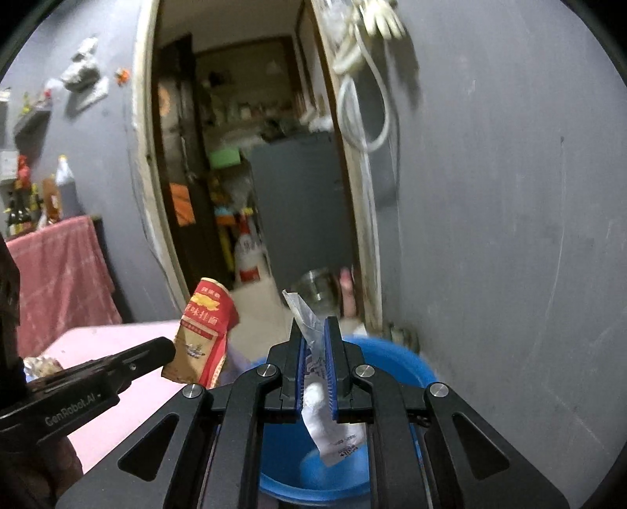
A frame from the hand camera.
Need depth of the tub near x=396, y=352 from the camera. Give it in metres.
Maybe 0.305 metres.
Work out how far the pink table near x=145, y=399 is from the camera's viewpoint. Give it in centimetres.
Close to 17.9 centimetres.
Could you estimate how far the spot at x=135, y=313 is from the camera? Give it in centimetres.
The spot at x=135, y=313 sits about 73.2 centimetres away.
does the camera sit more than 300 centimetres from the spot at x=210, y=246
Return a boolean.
false
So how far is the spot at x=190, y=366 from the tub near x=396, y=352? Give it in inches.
Just about 10.5 inches.
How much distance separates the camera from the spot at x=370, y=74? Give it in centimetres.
Roughly 58.4 centimetres from the viewpoint.
